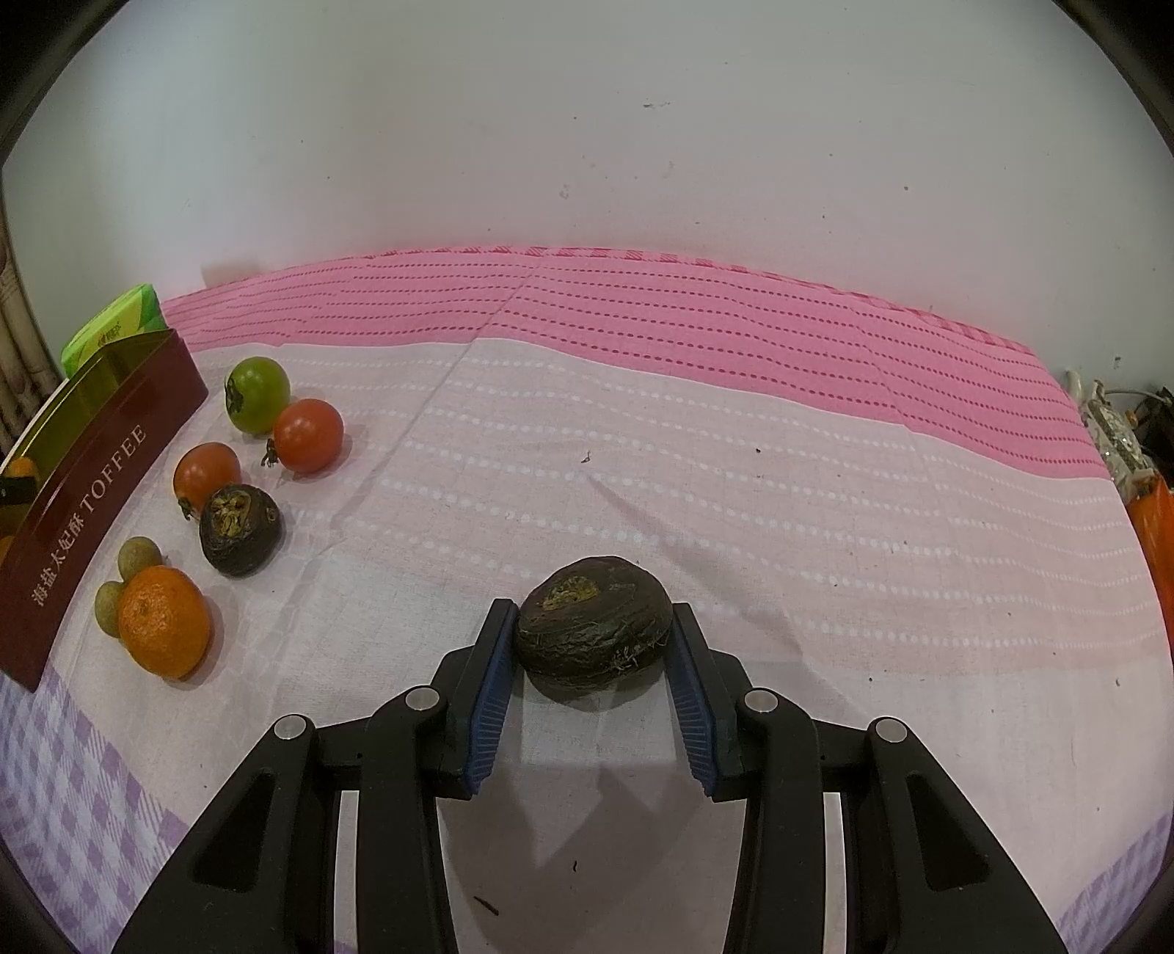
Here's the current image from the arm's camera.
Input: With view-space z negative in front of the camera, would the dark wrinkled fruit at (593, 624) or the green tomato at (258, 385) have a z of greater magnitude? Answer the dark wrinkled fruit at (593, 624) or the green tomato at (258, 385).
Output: the green tomato
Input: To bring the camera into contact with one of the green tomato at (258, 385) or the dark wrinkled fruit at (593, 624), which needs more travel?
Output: the green tomato
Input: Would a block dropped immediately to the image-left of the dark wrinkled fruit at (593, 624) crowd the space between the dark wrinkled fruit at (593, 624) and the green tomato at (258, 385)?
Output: yes
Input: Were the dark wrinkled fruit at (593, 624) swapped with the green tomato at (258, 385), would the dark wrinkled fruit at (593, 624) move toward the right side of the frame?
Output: no
